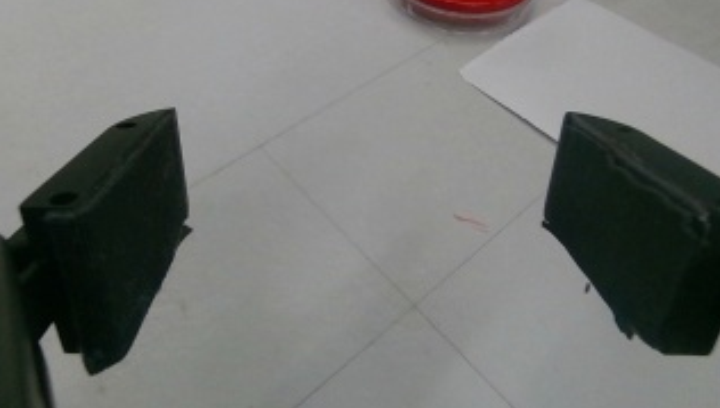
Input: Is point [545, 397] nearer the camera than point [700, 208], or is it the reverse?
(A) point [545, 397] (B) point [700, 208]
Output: (B) point [700, 208]
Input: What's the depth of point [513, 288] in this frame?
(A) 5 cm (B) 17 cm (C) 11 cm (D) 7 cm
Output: (B) 17 cm
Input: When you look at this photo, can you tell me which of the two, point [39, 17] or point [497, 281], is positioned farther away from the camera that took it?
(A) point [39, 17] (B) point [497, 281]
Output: (A) point [39, 17]
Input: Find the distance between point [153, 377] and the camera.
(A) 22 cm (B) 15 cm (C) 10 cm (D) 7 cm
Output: (B) 15 cm
